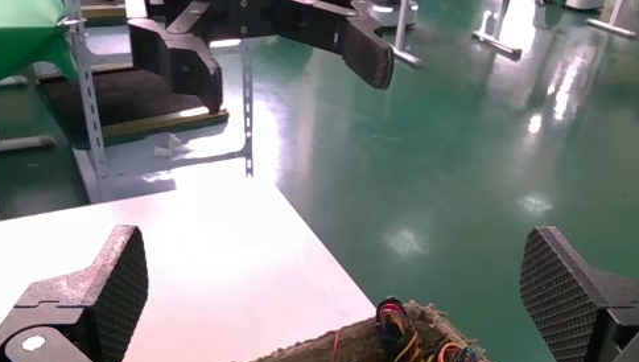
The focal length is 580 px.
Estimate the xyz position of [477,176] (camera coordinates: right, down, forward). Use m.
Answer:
(0.657, -0.017, 2.442)

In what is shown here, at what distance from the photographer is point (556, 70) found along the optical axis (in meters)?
3.552

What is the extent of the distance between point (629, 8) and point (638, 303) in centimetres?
551.0

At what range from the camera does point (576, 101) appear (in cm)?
317.3

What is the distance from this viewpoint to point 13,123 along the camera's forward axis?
2572mm

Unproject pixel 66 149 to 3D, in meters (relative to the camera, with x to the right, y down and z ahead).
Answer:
(-1.075, -0.131, 2.407)

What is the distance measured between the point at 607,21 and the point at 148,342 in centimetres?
465.8

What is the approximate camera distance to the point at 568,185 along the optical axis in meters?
2.422

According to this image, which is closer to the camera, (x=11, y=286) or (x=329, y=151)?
(x=11, y=286)

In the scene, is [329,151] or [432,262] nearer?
[432,262]

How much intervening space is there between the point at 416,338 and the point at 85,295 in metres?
0.362

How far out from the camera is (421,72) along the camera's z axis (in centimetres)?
344.0

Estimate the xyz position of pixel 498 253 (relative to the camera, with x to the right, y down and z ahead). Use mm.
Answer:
(613, 249, 1999)

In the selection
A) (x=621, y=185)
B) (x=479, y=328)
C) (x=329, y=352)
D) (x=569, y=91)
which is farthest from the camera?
(x=569, y=91)

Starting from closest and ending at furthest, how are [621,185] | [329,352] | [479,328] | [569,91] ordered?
[329,352] < [479,328] < [621,185] < [569,91]

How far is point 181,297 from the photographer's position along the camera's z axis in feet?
2.685

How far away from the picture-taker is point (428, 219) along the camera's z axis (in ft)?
7.041

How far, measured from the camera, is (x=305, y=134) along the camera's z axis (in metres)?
2.702

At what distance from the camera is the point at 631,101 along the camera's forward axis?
3210 mm

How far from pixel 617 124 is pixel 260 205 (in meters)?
2.514

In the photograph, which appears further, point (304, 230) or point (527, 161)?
point (527, 161)

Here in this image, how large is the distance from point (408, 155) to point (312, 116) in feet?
1.853

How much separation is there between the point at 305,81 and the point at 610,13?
2.910m
